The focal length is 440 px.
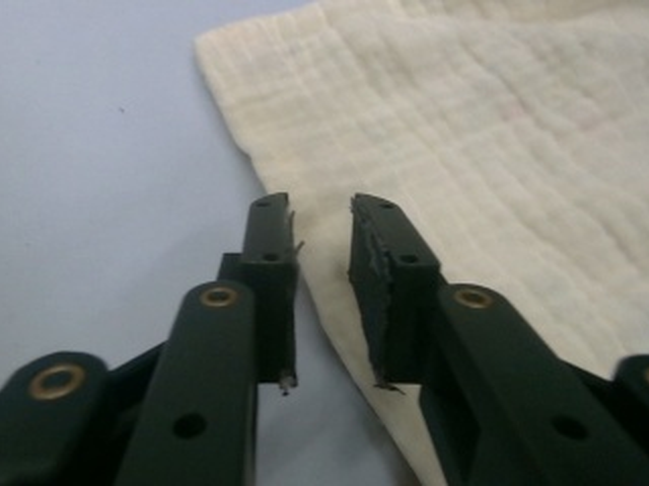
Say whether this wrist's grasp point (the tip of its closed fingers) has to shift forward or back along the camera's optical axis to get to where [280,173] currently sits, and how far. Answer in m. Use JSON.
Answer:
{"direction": "forward", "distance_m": 0.024}

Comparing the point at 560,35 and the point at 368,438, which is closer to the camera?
the point at 368,438

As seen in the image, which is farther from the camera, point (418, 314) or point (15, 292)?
point (15, 292)

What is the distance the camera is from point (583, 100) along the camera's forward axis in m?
0.158

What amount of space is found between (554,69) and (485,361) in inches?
5.65

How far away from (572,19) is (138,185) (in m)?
0.171

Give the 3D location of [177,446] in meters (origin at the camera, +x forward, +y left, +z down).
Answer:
(0.048, 0.016, 0.023)

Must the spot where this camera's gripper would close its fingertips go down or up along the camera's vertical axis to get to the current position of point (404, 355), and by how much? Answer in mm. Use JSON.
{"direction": "down", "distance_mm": 19}

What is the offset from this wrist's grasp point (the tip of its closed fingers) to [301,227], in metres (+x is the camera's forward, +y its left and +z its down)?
(0.006, 0.008, -0.006)

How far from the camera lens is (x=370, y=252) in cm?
9.3

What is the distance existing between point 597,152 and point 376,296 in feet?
0.335

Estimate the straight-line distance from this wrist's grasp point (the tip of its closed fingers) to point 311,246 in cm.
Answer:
0.6

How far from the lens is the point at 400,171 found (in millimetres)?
132

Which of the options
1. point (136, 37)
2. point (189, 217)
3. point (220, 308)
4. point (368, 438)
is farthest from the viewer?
point (136, 37)

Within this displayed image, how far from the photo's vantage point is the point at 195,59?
6.17 inches

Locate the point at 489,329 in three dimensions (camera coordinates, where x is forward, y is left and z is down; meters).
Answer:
(0.069, -0.025, 0.013)

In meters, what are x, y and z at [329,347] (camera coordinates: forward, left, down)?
(0.115, -0.001, 0.027)

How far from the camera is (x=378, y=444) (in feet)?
0.347

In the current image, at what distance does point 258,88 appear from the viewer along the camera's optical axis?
152mm

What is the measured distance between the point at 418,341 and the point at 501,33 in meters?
0.138

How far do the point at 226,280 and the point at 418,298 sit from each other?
0.115ft

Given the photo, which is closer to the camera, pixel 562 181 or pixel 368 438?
pixel 368 438

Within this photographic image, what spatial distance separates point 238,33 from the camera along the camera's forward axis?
163 millimetres

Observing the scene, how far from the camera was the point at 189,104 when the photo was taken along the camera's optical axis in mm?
148

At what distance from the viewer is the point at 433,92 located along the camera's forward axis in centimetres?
15.1

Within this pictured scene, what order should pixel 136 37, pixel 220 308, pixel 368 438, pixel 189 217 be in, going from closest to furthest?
1. pixel 220 308
2. pixel 368 438
3. pixel 189 217
4. pixel 136 37

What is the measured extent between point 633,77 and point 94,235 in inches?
7.48
